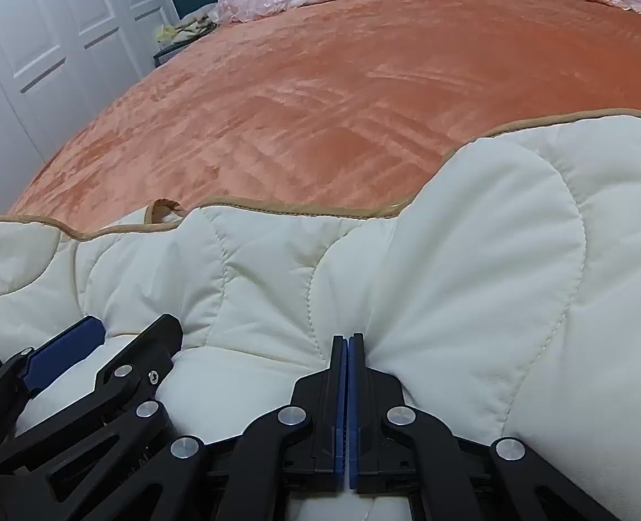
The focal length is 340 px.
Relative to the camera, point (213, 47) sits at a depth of 74.1 cm.
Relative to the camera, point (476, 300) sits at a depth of 9.1 cm.
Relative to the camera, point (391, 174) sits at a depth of 18.9 cm.
